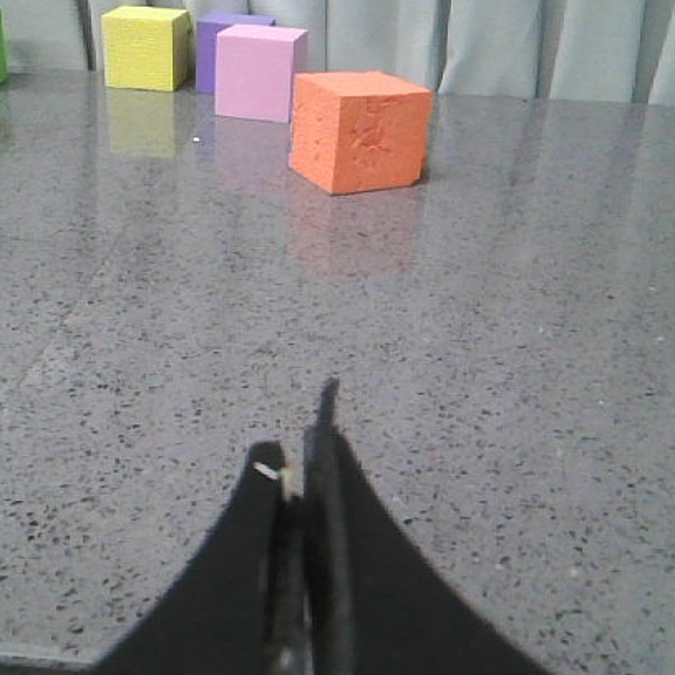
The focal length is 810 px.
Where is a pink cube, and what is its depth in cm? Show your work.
Location: (259, 57)
Edges: (258, 119), (262, 28)
Apparent size = √((262 - 258)² + (119 - 28)²) = 91 px
Actual size ≈ 6.7 cm
Distance = focal length × actual size / apparent size = 810 × 6.7 / 91 = 59.6 cm
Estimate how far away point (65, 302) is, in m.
0.349
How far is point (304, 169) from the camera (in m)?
0.513
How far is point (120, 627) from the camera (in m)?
0.200
